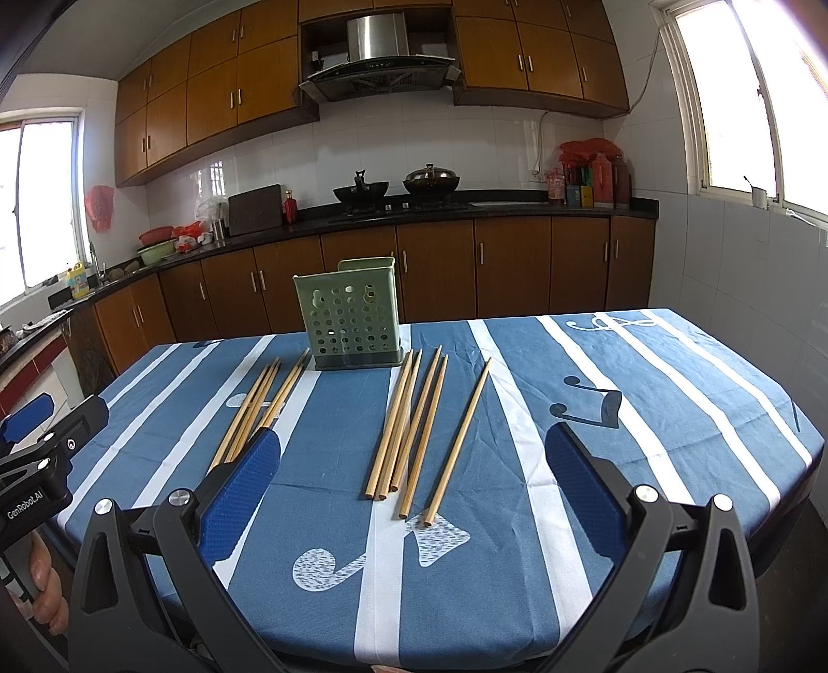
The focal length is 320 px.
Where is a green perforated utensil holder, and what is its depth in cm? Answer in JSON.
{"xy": [349, 307], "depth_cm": 41.8}
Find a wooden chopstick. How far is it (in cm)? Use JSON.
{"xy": [481, 382], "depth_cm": 39.5}
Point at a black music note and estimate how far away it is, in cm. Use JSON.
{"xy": [610, 405], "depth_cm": 32.3}
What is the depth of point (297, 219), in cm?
194.2
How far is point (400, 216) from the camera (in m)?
1.476
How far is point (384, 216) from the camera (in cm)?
150.6
